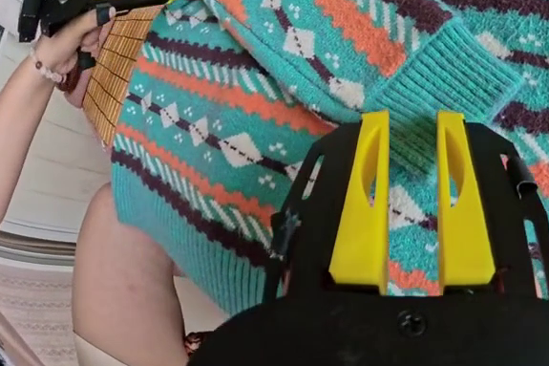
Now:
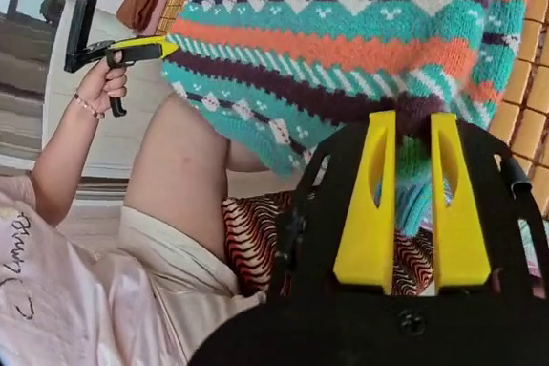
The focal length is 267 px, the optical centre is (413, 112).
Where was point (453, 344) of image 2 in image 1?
on the gripper
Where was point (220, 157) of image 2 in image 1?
[169, 293]
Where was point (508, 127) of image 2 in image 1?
out of view
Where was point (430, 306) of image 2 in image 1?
on the gripper
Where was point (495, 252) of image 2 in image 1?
on the gripper
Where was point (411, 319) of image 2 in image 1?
on the gripper
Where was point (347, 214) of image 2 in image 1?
on the gripper
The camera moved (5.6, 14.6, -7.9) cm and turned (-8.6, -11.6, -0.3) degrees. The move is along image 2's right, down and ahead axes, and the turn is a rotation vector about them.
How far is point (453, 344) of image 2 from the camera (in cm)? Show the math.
Same point in image 1: it moves with the camera, so can't triangulate
Depth ≈ 4.0 cm
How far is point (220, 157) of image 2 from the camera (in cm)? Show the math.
Same point in image 1: (169, 293)
Lens distortion: too large to triangulate
Depth ≈ 43.5 cm
